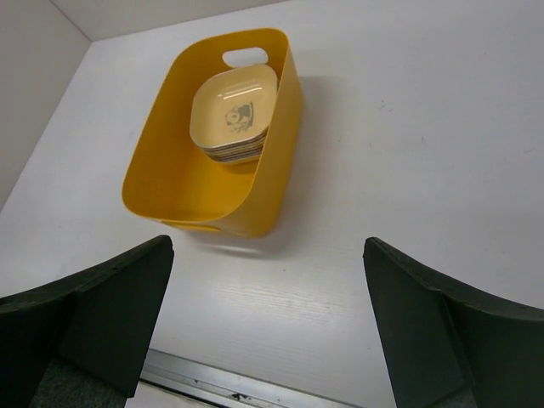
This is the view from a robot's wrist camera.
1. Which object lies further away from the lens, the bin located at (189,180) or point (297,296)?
bin located at (189,180)
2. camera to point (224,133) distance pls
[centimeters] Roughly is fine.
53
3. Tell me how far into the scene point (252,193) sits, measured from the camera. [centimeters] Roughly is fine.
38
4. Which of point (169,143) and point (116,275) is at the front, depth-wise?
point (116,275)
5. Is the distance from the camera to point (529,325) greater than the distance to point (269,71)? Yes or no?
no
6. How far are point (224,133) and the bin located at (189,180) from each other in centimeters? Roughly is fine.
10
